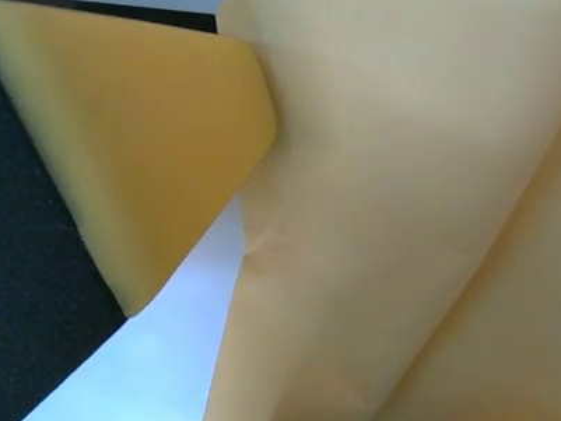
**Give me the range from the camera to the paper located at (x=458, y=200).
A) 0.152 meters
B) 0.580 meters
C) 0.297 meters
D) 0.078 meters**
D) 0.078 meters

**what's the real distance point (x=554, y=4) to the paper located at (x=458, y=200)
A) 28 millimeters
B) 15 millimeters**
A) 28 millimeters

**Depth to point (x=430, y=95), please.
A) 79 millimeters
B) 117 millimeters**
A) 79 millimeters

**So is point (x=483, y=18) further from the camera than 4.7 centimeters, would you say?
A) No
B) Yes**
B) Yes

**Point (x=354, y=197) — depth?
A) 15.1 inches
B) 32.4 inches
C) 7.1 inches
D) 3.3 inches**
D) 3.3 inches

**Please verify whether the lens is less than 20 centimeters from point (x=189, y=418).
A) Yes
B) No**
A) Yes

